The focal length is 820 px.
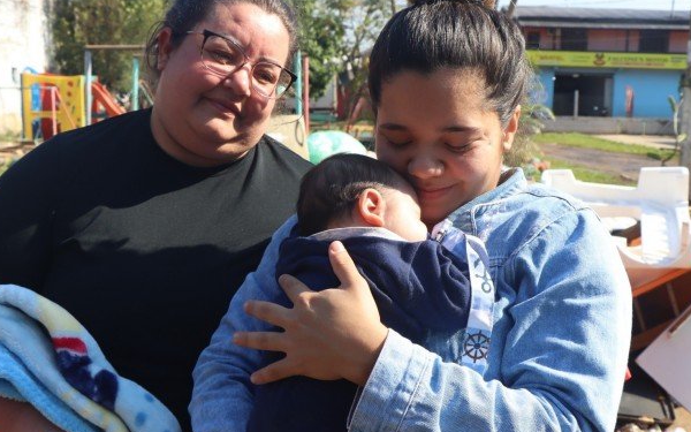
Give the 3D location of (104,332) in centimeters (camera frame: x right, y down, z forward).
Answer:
(-54, 26, 182)

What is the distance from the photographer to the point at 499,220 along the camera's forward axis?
1493 millimetres

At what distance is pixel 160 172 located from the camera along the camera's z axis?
1.96m

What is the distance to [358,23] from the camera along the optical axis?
82.5 feet

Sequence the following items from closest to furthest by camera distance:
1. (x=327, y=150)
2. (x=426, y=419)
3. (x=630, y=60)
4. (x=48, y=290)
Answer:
(x=426, y=419) → (x=48, y=290) → (x=327, y=150) → (x=630, y=60)

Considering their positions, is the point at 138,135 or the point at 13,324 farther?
the point at 138,135

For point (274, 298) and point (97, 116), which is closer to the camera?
point (274, 298)

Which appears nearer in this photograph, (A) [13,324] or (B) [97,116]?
(A) [13,324]

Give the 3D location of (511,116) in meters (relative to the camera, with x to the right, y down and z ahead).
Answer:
(0.32, -0.19, 1.59)

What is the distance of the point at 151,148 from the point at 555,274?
1060mm

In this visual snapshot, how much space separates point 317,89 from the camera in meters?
29.5

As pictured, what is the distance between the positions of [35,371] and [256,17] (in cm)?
94

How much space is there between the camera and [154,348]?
6.03ft

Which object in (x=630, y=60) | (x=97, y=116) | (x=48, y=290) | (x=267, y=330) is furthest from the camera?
(x=630, y=60)

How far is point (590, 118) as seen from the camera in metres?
40.0

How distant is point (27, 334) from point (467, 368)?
3.00ft

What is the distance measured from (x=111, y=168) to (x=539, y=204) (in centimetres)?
101

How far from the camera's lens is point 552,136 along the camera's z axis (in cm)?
3230

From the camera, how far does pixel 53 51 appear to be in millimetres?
30063

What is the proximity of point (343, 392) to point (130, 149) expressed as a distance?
0.91 meters

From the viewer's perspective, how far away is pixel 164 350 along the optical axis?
184 centimetres

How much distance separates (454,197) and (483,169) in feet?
0.26

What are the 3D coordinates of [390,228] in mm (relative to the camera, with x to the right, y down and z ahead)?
(83, 23, 1498)
